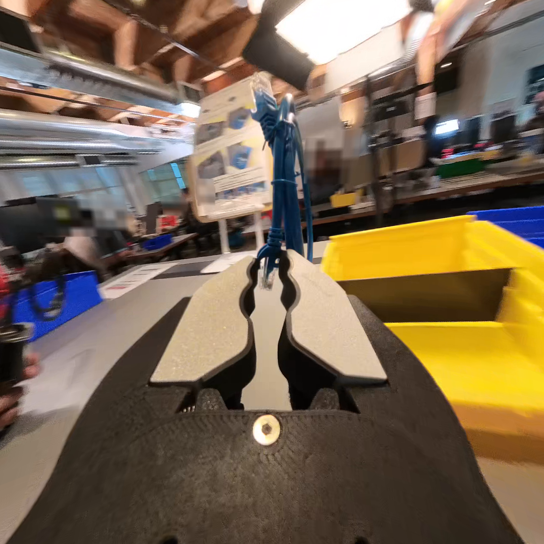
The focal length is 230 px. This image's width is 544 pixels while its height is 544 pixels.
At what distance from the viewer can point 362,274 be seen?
43.1 centimetres

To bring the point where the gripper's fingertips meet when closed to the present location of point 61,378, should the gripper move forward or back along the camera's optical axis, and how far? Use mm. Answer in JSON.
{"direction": "forward", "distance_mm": 263}

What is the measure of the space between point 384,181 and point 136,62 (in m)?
3.950

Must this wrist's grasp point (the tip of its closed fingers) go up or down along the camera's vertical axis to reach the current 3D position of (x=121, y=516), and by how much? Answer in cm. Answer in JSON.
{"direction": "down", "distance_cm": 5.0}

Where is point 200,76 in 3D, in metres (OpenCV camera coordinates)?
(-1.322, -3.629, 4.233)

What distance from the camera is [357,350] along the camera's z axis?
7.2 centimetres

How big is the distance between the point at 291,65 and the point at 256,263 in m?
0.672

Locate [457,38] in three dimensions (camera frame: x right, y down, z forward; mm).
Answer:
(3024, -3814, 3722)

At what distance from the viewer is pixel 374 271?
42.4cm

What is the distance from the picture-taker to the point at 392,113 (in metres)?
1.389

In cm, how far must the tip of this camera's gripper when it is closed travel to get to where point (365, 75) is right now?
65.4

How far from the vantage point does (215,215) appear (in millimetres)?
762

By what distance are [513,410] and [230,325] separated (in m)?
0.204

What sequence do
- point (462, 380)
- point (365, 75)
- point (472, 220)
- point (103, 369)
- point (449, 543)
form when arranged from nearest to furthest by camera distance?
point (449, 543)
point (462, 380)
point (472, 220)
point (103, 369)
point (365, 75)

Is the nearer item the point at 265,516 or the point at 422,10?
the point at 265,516

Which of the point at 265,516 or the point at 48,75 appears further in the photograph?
the point at 48,75

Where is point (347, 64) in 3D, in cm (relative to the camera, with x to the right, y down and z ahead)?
(18.7, -51.2, 56.3)

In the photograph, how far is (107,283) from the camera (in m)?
0.942

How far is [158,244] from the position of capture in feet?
8.833

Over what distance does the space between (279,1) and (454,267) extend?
0.536 metres

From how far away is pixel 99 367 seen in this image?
41.2 centimetres

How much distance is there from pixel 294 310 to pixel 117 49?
5.076 m

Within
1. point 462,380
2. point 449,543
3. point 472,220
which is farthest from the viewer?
point 472,220

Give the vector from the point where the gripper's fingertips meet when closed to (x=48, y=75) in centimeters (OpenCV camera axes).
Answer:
(-229.6, -201.4, 220.5)

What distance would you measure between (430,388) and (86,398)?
1.498 feet

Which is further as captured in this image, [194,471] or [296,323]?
[296,323]

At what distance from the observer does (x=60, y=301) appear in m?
0.371
